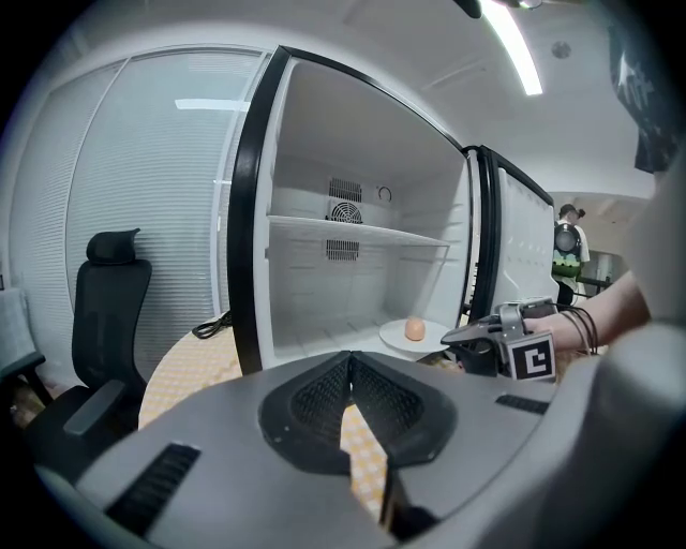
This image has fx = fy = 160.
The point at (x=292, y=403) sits 5.4 cm from the camera.
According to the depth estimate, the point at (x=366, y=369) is 8.9 cm from the camera.
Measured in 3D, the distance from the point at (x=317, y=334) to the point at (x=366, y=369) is 26.0 cm.
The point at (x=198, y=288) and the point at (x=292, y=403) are 93.5 cm apart.
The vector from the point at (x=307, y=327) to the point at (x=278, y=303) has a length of 8.4 cm.
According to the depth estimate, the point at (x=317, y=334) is 33.0 cm from the camera.
